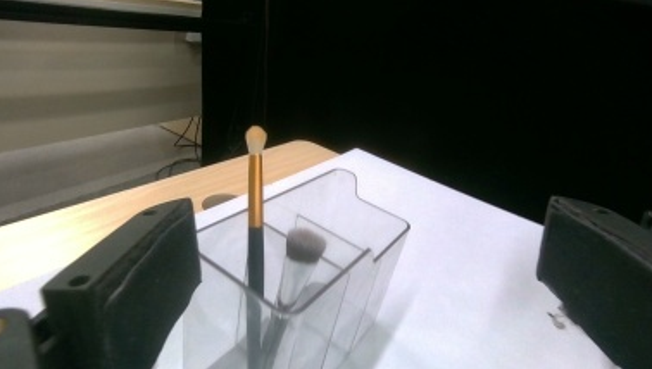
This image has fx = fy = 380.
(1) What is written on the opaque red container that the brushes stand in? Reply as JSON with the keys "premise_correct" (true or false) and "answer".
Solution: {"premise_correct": false, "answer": "The container is not opaque red; it is clear and see-through, and no writing can be seen on it."}
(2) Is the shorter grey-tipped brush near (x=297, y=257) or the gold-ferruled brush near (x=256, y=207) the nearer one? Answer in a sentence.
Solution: When the shorter grey-tipped brush near (x=297, y=257) and the gold-ferruled brush near (x=256, y=207) are compared by distance to the camera, the closer is the shorter grey-tipped brush.
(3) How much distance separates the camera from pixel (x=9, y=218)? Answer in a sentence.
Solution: The estimated depth of pixel (x=9, y=218) from the camera is 4.2 feet.
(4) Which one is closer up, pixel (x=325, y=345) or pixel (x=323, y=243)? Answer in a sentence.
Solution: Looking at pixel (x=325, y=345) and pixel (x=323, y=243), the camera sits closer to pixel (x=323, y=243).
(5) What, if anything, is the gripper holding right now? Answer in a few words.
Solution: Nothing
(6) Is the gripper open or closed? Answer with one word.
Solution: Open
